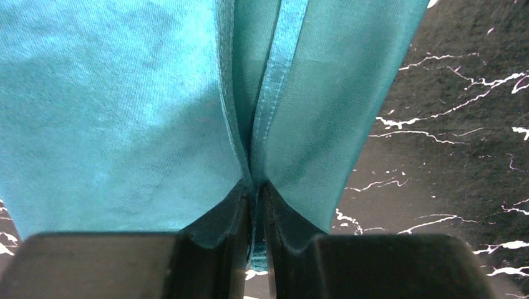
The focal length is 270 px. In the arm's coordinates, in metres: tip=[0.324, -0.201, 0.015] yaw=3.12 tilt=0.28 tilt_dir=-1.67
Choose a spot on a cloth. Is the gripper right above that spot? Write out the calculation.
Cloth: pixel (173, 98)
Spot straight below the gripper: (255, 184)
Gap right in the image ~ -0.034 m
Gap up in the image ~ 0.053 m
Image right, in the arm's axes = (cos(yaw), sin(yaw)) = (cos(3.12), sin(3.12)) = (-1.000, 0.022)
Image up, in the arm's axes = (-sin(yaw), cos(yaw)) = (-0.022, -1.000)
Move = gap right * image right + gap up * image up = -0.034 * (-1.000, 0.022) + 0.053 * (-0.022, -1.000) = (0.033, -0.054) m
New position = tip + move = (0.324, -0.201) + (0.033, -0.054) = (0.357, -0.255) m
Distance to move = sqrt(0.033**2 + (-0.054)**2) = 0.063 m
Lined up (within 0.02 m)? 0.063 >= 0.02, so no
